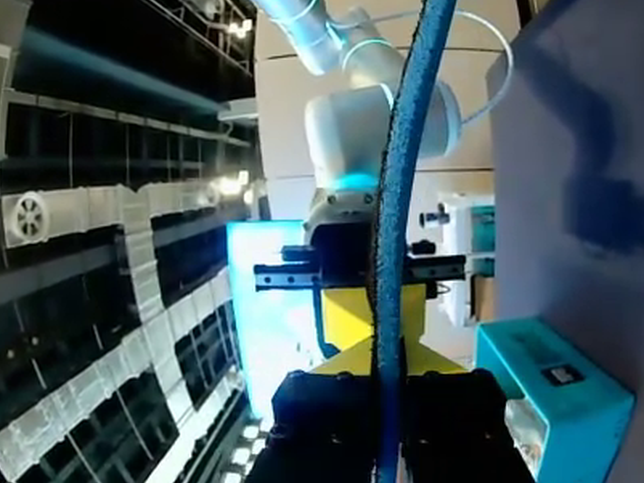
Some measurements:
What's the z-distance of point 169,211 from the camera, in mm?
5417 millimetres

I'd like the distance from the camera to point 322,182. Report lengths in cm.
39.4 centimetres

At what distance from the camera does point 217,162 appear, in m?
6.742 metres

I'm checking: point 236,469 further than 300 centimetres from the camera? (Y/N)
Y

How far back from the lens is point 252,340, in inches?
62.5 inches

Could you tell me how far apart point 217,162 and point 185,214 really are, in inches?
58.4 inches

